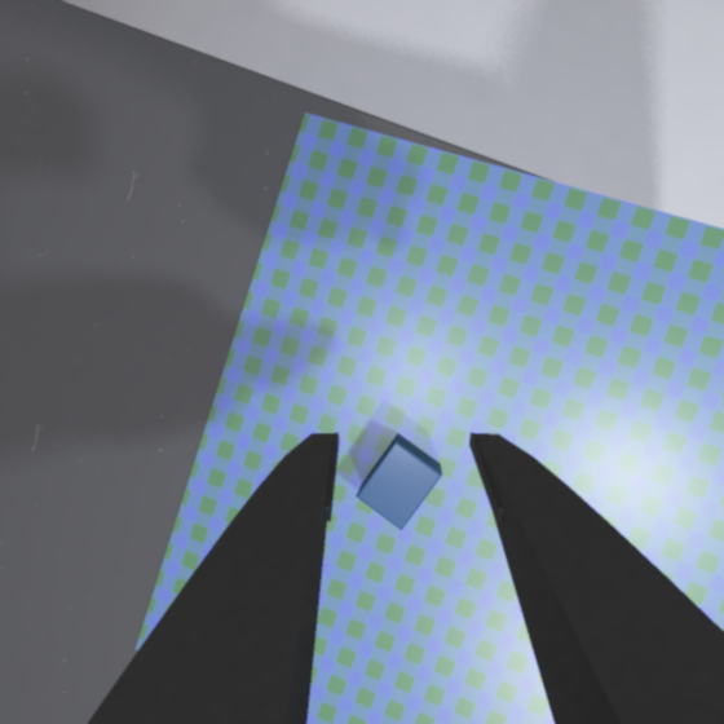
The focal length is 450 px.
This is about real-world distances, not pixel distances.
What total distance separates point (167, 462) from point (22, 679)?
0.163 meters

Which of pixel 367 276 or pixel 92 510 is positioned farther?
pixel 92 510

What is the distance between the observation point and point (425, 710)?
0.790 ft

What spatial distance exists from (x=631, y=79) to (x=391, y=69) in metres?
0.543

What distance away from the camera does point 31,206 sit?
0.268 metres

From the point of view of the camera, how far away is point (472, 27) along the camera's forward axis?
1062 mm

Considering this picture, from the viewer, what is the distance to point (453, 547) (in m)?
0.238

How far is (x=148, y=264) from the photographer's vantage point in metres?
0.259

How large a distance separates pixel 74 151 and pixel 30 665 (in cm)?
30.5

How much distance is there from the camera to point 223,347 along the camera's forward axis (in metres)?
0.254

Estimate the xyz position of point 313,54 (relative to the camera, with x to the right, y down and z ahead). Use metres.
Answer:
(-0.118, -0.750, 1.112)

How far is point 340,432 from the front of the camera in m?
0.245

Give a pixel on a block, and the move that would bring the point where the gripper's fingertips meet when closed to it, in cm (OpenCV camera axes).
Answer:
[400,481], offset (0.6, 3.5, 8.4)

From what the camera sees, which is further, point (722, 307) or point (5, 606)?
point (5, 606)

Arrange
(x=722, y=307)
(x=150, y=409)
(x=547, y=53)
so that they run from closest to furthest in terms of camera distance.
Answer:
(x=722, y=307)
(x=150, y=409)
(x=547, y=53)

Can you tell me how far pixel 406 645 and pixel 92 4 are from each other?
160.9 centimetres

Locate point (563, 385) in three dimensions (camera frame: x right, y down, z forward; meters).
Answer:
(0.101, 0.012, 0.229)

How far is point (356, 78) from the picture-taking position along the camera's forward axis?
1.099 m
